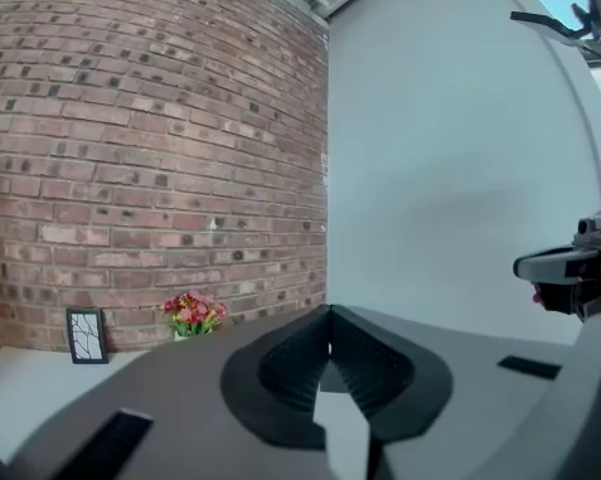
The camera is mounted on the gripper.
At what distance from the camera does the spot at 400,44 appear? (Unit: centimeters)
53.8 centimeters, roughly.
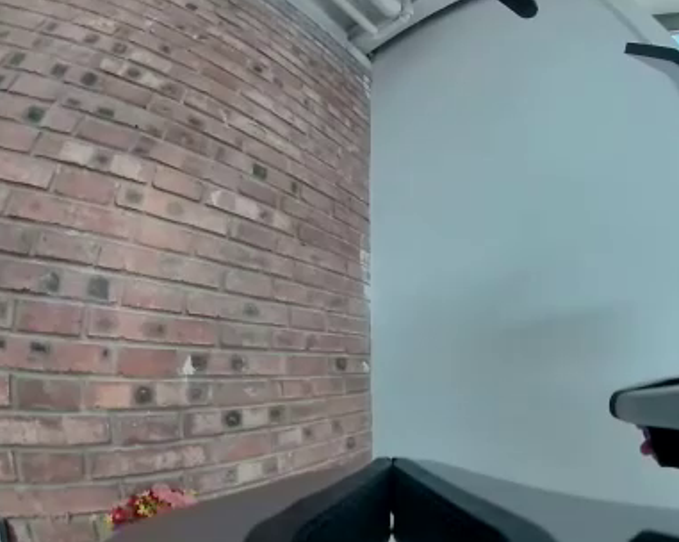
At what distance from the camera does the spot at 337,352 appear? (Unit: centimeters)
74.2 centimeters, roughly.
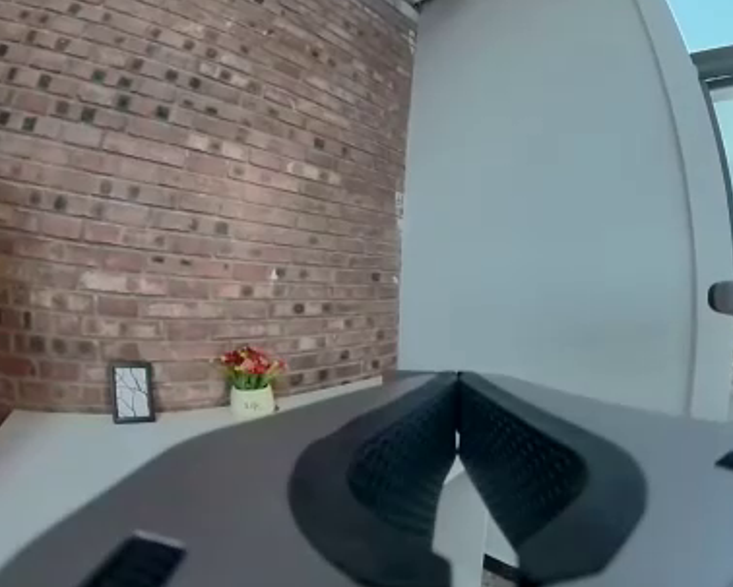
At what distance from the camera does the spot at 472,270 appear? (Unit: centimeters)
98.3 centimeters, roughly.
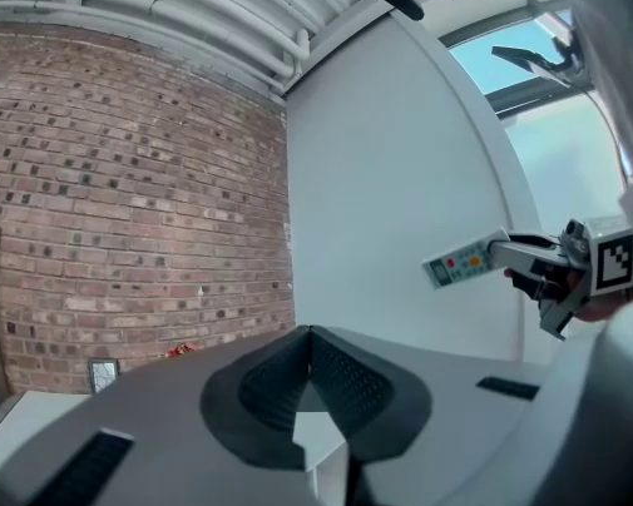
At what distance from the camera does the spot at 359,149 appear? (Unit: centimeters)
87.2 centimeters, roughly.
